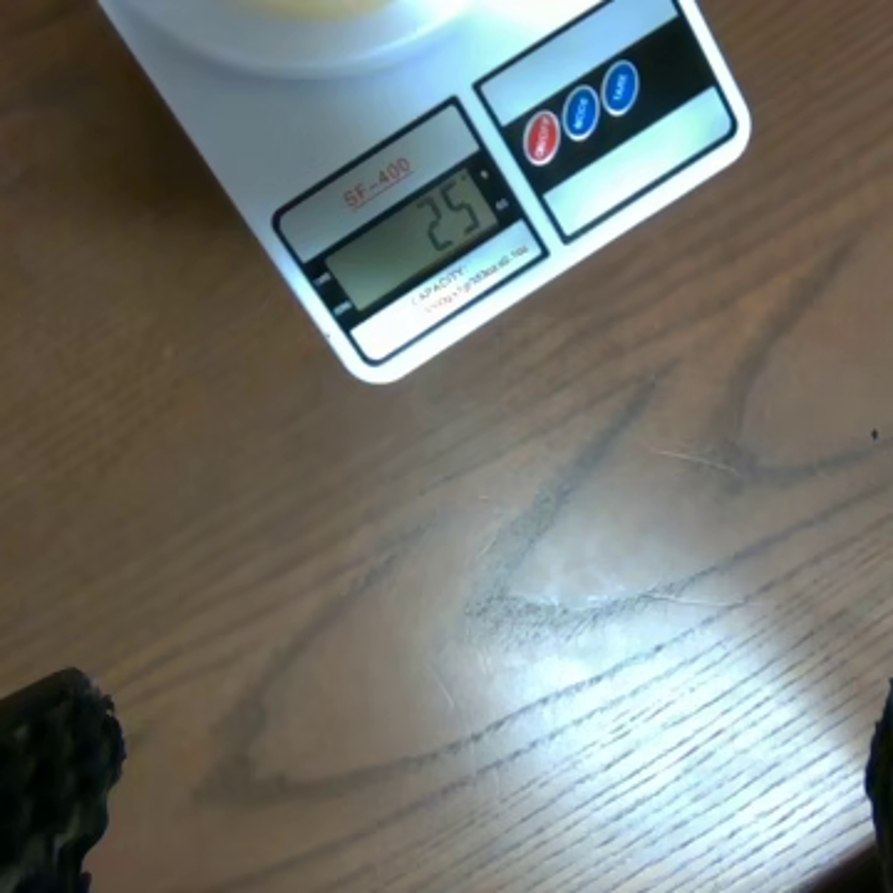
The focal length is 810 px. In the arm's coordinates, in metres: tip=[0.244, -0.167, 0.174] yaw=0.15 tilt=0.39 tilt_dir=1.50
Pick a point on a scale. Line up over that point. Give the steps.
Scale: at (442, 140)
Going straight down, the gripper lands at: (452, 505)
Error right in the picture ≈ -0.004 m
Error up in the picture ≈ 0.114 m
Picture right, in the arm's axes = (cos(yaw), sin(yaw)) = (cos(0.15), sin(0.15)) = (0.989, 0.149)
Picture up, in the arm's axes = (-sin(yaw), cos(yaw)) = (-0.149, 0.989)
Move = error right × picture right + error up × picture up = -0.004 × (0.989, 0.149) + 0.114 × (-0.149, 0.989) = (-0.021, 0.112) m
New position = tip + move = (0.244, -0.167) + (-0.021, 0.112) = (0.223, -0.055) m
Length of the move = √((-0.021)² + 0.112²) = 0.114 m
Already lined up (within 0.02 m)? 0.114 ≥ 0.02, so no
